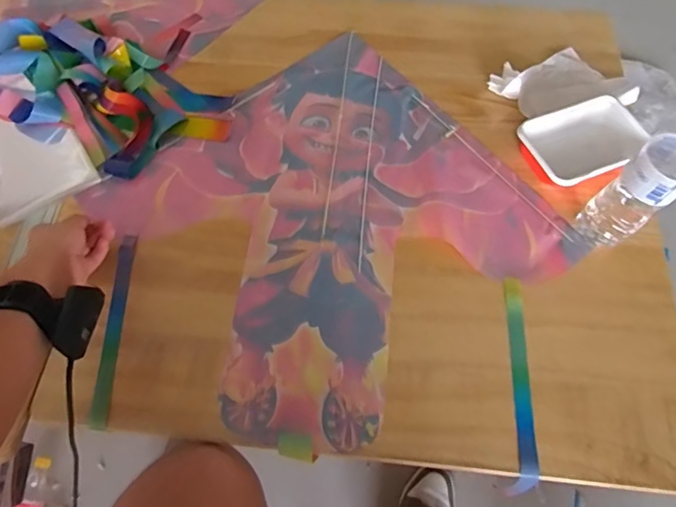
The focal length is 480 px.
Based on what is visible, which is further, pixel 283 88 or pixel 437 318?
pixel 283 88

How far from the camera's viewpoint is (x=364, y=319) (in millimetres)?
606

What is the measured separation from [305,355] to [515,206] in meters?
0.360

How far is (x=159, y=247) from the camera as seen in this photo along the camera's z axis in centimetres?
64.9

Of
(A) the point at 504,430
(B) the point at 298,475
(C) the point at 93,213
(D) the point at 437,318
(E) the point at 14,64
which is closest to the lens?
(A) the point at 504,430

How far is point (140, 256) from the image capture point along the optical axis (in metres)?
0.641

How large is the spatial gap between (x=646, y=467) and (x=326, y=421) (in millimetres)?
354

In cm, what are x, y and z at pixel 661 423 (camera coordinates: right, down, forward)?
(37.1, 19.5, 56.5)

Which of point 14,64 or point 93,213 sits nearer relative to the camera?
point 93,213

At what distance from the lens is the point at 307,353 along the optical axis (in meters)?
0.586

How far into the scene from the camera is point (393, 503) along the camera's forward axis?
94.9 cm

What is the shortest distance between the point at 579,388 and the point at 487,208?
257mm

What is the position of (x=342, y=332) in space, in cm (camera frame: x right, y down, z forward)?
(0.6, 9.8, 59.8)

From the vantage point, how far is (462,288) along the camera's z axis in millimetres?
624

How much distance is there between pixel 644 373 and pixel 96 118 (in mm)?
823

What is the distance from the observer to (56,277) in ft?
1.603

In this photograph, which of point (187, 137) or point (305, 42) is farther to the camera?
point (305, 42)

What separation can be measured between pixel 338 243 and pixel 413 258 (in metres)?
0.103

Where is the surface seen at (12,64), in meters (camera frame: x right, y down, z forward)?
(-0.515, -0.299, 0.741)

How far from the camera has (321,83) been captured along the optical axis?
2.544 ft

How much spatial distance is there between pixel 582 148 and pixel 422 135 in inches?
9.32

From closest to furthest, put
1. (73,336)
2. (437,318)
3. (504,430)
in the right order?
(73,336) < (504,430) < (437,318)

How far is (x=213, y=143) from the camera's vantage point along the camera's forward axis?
719 mm
